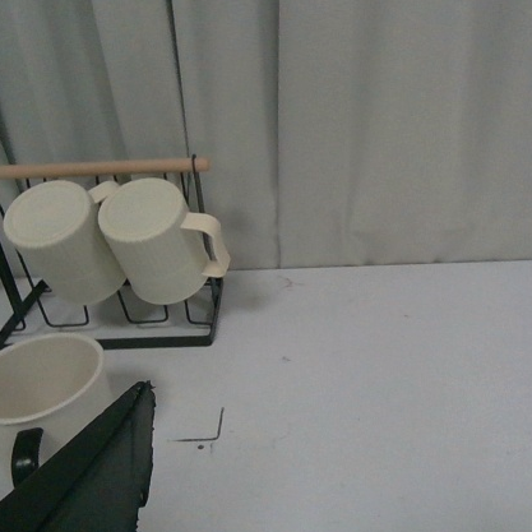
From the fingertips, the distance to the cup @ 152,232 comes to 0.35 m.
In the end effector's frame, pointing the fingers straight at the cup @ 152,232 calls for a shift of 0.13 m left and 0.11 m down.
